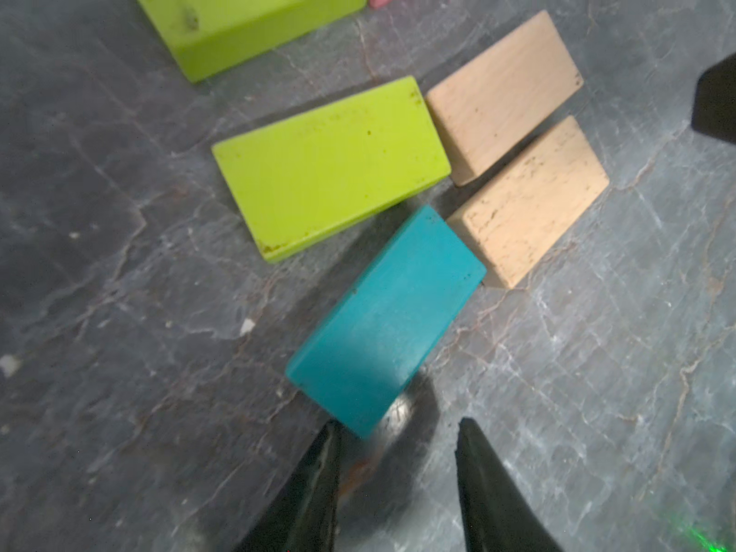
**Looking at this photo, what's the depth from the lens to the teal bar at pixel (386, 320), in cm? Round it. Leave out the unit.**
9

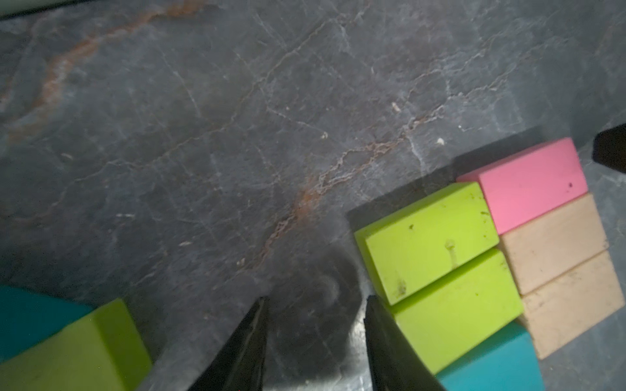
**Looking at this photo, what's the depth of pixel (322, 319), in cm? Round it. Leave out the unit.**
10

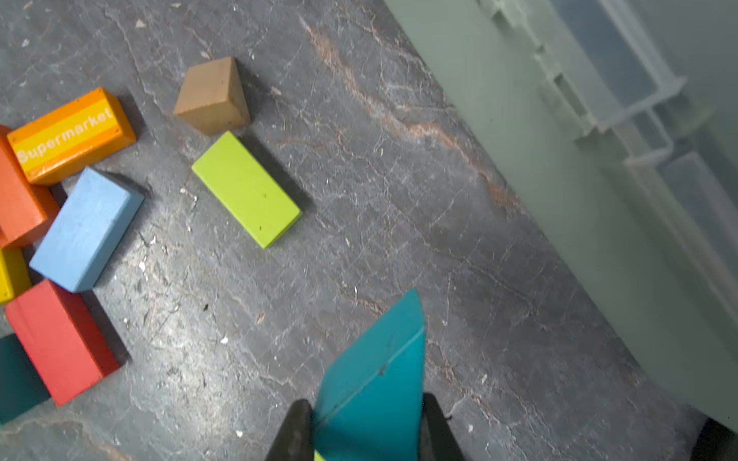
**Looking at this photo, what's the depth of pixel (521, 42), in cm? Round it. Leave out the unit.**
12

